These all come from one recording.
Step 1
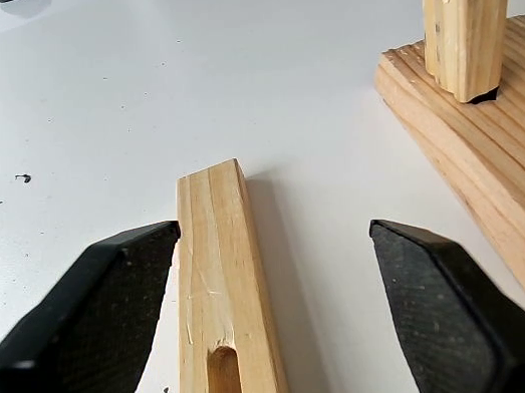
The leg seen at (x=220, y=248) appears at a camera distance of 131 millimetres.
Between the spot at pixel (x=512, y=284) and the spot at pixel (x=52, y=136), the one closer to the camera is the spot at pixel (x=512, y=284).
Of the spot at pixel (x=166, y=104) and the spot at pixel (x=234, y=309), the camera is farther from the spot at pixel (x=166, y=104).
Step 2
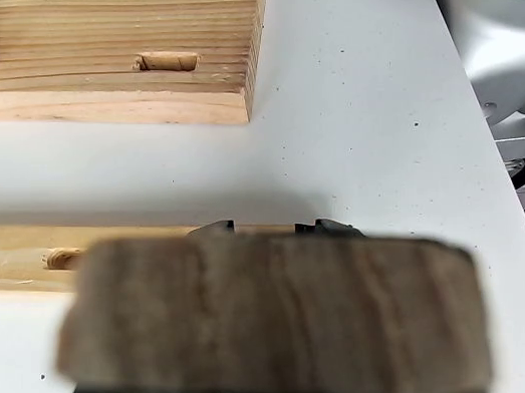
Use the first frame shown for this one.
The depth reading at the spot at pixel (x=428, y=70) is 164 millimetres.
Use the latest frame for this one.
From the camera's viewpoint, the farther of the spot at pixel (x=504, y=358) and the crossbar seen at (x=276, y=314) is the spot at pixel (x=504, y=358).
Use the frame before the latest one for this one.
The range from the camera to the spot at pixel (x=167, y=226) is 93 millimetres.
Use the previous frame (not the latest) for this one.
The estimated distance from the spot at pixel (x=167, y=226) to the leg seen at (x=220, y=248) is 42 millimetres.
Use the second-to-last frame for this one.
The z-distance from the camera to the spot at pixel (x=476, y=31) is 128 millimetres.
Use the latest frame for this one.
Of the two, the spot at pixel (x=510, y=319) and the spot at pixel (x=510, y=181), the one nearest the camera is the spot at pixel (x=510, y=319).
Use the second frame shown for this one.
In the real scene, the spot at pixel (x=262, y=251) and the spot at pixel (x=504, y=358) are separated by 125 millimetres, point to point.
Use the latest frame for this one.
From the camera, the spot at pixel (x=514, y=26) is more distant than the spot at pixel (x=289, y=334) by 132 millimetres.
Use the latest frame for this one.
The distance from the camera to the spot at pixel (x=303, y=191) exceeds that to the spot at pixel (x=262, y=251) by 89 millimetres.
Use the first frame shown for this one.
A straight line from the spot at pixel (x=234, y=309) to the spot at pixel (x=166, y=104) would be 170 millimetres long.
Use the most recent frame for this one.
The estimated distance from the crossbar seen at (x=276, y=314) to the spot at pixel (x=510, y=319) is 126 millimetres.
